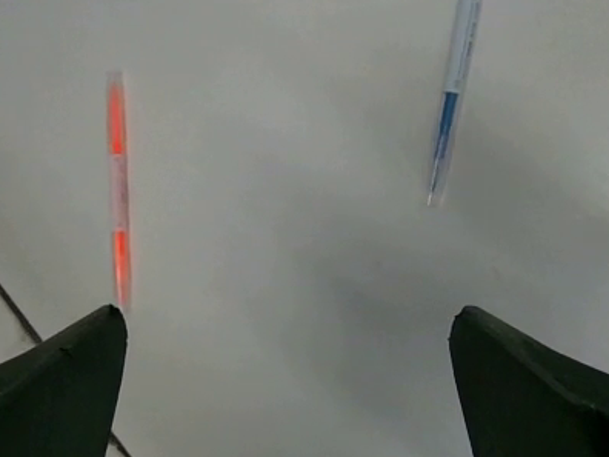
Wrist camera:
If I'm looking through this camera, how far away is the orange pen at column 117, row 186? Around 381 mm.
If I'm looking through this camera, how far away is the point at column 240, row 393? Around 336 mm.
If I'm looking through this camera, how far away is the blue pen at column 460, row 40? Around 282 mm.
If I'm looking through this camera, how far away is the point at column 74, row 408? Around 112 mm.
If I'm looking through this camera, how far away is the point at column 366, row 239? Around 303 mm.
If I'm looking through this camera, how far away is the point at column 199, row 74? Around 354 mm.
